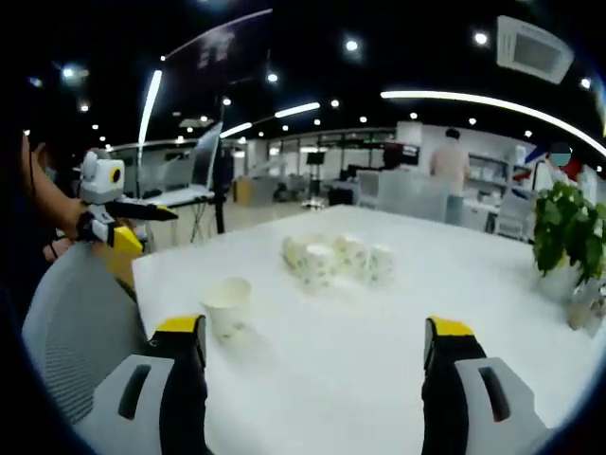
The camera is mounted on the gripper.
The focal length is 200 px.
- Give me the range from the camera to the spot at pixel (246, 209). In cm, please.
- about 496.9 cm
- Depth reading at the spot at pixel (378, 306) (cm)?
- about 32.4 cm
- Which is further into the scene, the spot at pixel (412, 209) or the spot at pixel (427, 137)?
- the spot at pixel (427, 137)
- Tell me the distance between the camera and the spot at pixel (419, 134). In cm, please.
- about 416.7 cm
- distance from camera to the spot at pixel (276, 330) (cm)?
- about 26.9 cm
